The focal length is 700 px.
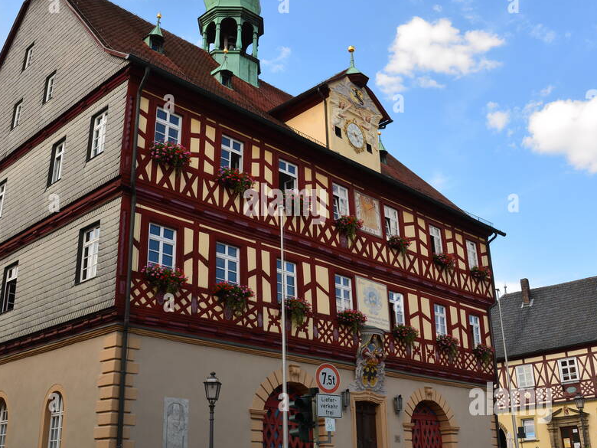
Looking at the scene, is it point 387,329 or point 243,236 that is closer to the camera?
point 243,236

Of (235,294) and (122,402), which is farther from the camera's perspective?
(235,294)

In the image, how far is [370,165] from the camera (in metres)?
25.9

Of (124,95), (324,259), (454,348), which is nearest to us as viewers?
(124,95)

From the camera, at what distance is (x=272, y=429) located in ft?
62.2

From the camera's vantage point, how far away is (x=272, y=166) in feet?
71.7

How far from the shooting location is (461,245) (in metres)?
29.8

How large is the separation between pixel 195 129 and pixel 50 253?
210 inches

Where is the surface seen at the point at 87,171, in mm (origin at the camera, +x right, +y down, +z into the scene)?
(-5661, -1396, 18599)

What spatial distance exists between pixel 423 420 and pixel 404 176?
10523mm

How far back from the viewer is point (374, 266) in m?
24.2

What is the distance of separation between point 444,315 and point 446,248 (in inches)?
121

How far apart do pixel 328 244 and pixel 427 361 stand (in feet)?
20.4

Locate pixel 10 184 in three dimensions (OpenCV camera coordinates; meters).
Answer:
(-9.46, -1.31, 22.69)

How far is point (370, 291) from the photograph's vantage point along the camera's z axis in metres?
23.8

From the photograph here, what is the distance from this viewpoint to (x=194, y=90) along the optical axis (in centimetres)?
1932

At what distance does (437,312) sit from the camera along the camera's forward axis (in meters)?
26.9

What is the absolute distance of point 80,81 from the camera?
20.3 m

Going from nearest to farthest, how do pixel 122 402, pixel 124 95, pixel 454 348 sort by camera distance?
pixel 122 402
pixel 124 95
pixel 454 348

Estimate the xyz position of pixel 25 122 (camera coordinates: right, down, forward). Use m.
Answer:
(-9.06, -3.38, 23.00)

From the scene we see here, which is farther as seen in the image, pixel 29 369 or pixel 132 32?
pixel 132 32

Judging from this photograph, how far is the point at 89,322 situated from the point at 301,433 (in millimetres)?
7749

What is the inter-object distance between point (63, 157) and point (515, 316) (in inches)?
1523
